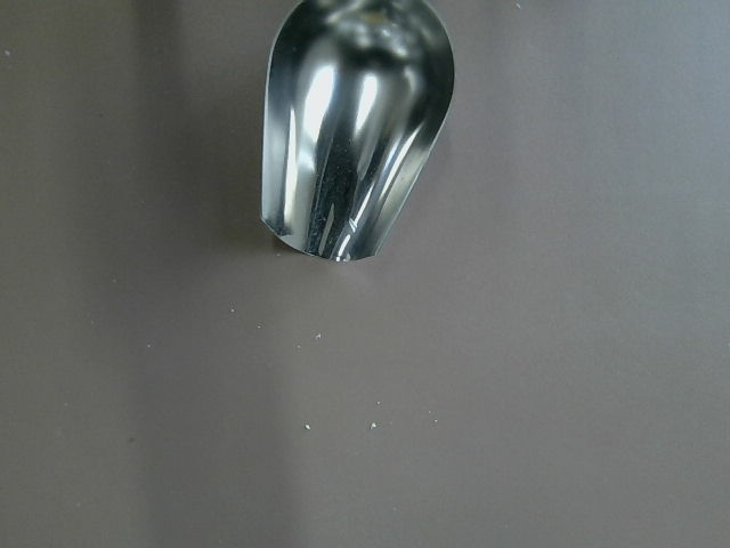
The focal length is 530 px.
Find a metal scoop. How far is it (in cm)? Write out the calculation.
Location: (361, 82)
Endpoints: (265, 123), (437, 134)
Apparent span = sqrt((437 - 265)^2 + (134 - 123)^2) = 172 px
Real span: about 9.2 cm
Distance = focal length * real span / apparent span = 530 * 9.2 / 172 = 28.3 cm
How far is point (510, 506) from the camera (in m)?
0.323
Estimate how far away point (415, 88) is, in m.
0.286
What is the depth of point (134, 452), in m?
0.318
